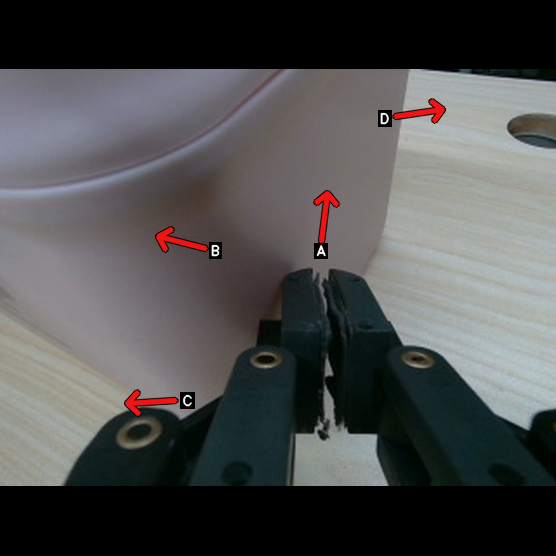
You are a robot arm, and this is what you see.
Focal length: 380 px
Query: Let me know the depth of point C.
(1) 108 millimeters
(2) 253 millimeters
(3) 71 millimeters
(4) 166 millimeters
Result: (4) 166 millimeters
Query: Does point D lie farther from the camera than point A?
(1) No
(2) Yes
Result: (2) Yes
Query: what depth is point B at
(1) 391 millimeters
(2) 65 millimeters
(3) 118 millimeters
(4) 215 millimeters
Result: (2) 65 millimeters
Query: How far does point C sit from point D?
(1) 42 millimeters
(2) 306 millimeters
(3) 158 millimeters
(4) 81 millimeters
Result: (2) 306 millimeters
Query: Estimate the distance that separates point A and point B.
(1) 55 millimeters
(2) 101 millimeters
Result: (1) 55 millimeters
